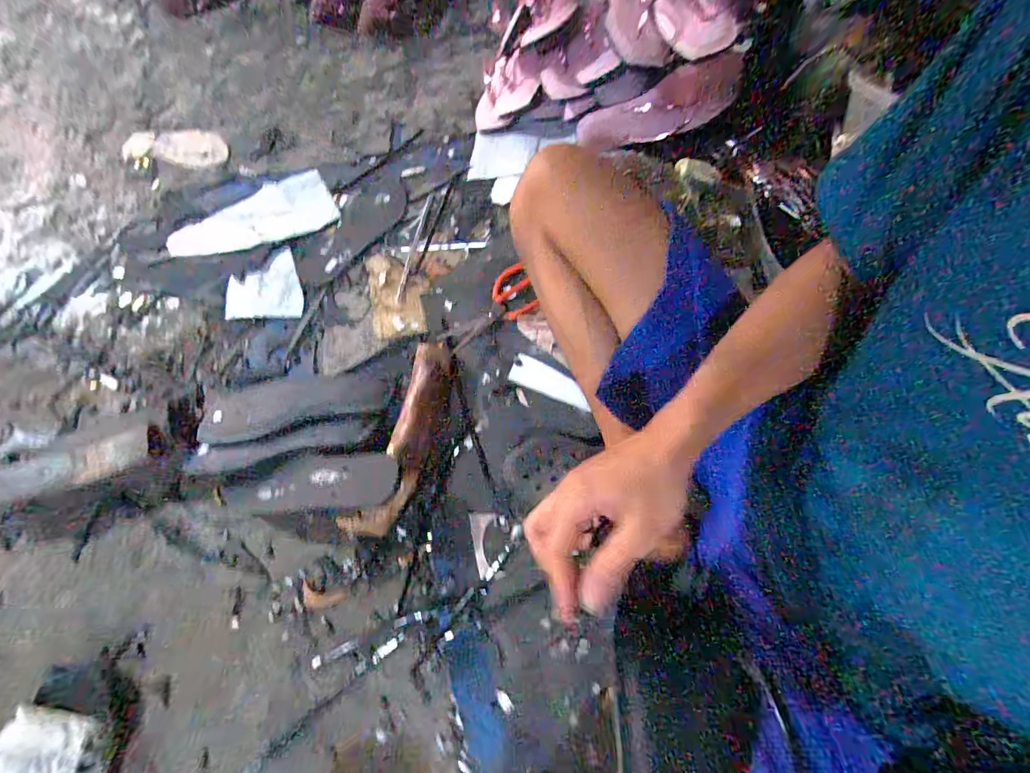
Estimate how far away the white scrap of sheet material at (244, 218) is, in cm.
78.0
